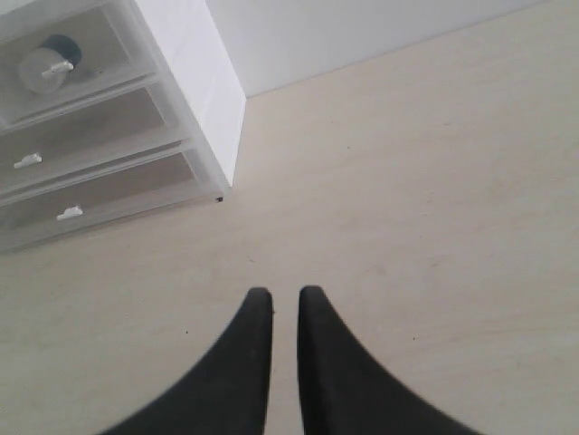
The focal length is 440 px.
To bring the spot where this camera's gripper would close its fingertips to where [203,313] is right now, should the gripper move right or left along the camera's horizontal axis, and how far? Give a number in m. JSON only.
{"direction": "left", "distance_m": 0.068}

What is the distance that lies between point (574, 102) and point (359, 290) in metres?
0.275

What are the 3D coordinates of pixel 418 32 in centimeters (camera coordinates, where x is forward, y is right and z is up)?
(61.7, 18.0, 22.8)

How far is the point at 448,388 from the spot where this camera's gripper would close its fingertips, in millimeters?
178

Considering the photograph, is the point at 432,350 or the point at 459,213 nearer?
the point at 432,350

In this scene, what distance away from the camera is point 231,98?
597mm

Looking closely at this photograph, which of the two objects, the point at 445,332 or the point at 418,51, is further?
the point at 418,51

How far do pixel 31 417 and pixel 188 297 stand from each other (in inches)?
5.56

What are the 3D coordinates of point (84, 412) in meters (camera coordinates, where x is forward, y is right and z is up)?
(0.324, -0.146, -0.154)

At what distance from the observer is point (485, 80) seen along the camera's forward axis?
0.495 m

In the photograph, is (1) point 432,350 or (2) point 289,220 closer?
(1) point 432,350

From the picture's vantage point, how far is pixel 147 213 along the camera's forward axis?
19.87 inches

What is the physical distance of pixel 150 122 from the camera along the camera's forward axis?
43.8 centimetres

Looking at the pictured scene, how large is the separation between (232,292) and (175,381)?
80mm

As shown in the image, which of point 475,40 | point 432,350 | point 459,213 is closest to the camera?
point 432,350

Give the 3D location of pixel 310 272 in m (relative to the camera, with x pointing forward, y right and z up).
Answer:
(0.358, 0.019, -0.059)

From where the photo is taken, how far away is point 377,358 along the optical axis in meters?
0.281

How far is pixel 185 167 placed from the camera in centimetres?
46.9

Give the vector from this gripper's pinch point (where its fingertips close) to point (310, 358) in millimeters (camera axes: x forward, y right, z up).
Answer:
(-29, 5, -1)

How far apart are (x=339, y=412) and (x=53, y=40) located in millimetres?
419

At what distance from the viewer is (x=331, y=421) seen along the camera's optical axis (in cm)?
6.4

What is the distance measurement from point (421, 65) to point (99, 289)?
457 mm

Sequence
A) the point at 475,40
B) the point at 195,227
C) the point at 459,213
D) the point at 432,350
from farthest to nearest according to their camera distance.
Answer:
the point at 475,40
the point at 195,227
the point at 459,213
the point at 432,350

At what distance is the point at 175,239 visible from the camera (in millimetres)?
455

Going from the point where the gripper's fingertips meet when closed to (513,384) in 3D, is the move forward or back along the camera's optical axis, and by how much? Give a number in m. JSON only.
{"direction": "forward", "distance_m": 0.123}

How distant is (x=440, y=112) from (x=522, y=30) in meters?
0.192

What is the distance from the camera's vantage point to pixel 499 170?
0.376m
